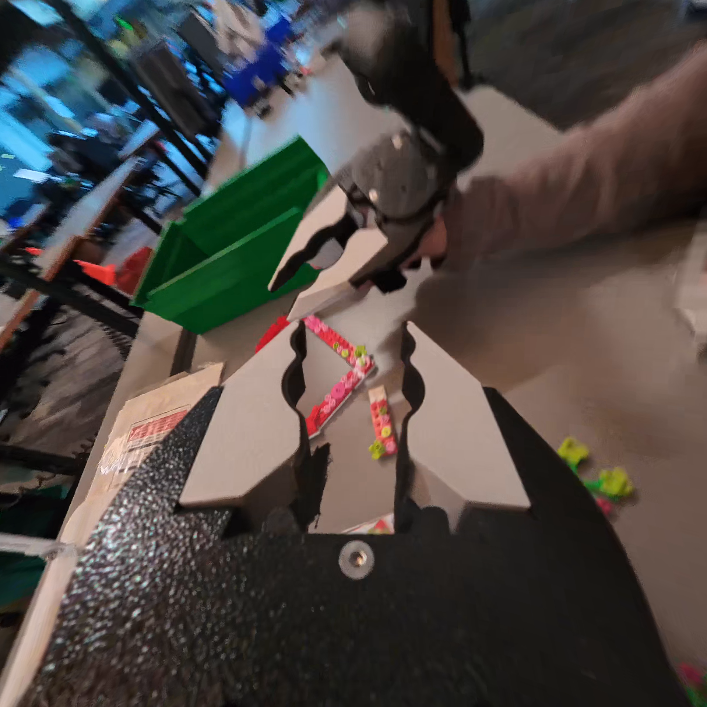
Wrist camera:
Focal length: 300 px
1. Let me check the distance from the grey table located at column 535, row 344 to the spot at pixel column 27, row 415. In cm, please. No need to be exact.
414 cm.
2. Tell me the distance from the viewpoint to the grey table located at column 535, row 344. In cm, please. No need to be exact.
24 cm.
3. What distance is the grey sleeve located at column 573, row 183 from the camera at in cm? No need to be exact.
23 cm.
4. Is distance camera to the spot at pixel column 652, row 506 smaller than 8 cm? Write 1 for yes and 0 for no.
0
